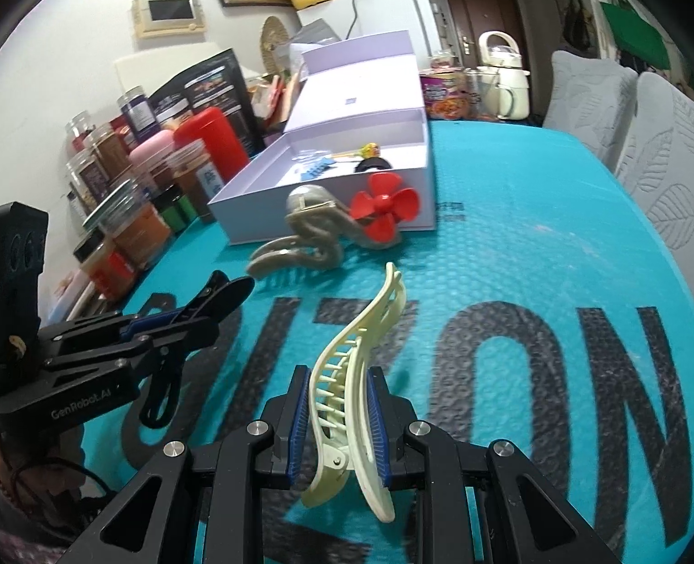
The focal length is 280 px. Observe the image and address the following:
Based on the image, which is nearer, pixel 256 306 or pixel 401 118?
pixel 256 306

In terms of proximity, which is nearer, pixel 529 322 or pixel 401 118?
pixel 529 322

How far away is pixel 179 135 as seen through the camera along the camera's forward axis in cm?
37.0

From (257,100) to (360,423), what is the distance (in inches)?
24.59

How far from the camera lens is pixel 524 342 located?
0.457 feet

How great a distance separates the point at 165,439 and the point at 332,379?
14.8cm

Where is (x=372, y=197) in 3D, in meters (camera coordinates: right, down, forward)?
(0.020, -0.065, 0.210)

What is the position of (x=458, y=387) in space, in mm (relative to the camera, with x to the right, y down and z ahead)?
(60, 55, 134)

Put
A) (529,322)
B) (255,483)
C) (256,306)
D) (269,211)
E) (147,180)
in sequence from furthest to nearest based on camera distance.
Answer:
(147,180), (269,211), (256,306), (529,322), (255,483)

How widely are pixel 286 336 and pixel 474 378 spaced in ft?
0.408

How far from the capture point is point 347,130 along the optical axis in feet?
1.256

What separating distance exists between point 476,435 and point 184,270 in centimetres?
33.2

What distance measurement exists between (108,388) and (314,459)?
10.6cm

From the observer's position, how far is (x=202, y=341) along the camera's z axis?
0.491ft

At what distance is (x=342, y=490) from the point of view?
11.0 cm

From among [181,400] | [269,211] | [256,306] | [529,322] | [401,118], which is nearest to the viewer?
[529,322]

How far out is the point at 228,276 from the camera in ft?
0.851

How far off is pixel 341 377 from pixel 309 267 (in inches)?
4.92

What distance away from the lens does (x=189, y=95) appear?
15.88 inches

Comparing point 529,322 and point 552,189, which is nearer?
point 529,322

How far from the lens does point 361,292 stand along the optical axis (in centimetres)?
19.9

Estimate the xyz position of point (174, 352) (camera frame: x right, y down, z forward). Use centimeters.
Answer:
(-9.6, 3.8, 13.1)

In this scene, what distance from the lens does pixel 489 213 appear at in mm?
226
